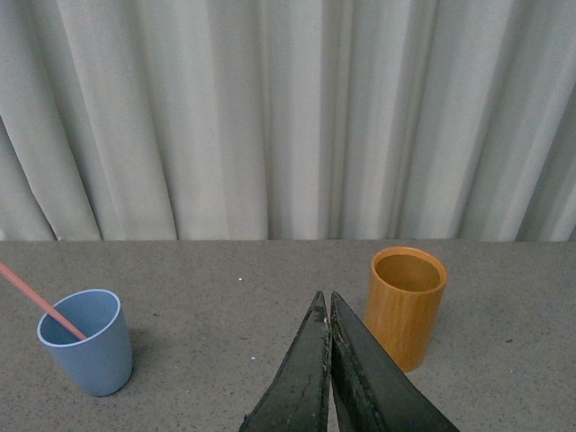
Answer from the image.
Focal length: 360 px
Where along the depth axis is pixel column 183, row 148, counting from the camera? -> 59.5 centimeters
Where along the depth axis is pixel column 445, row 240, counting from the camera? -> 66.4 centimeters
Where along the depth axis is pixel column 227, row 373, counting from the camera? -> 42.4 centimeters
